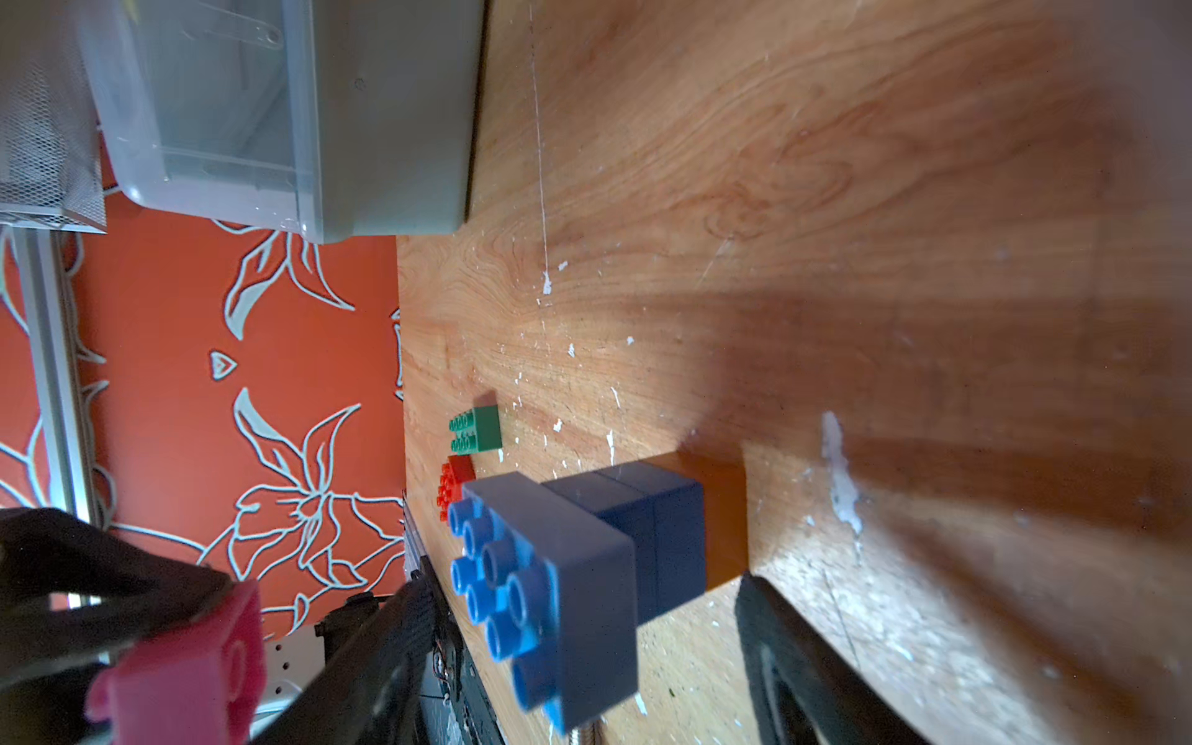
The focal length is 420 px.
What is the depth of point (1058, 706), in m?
0.08
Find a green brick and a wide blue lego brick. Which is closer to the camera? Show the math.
Green brick: at (474, 428), depth ≈ 31.9 cm
Wide blue lego brick: at (544, 570), depth ≈ 8.3 cm
Comparison: 8.3 < 31.9
Closer to the camera: wide blue lego brick
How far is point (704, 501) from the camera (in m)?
0.12
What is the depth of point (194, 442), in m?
0.62
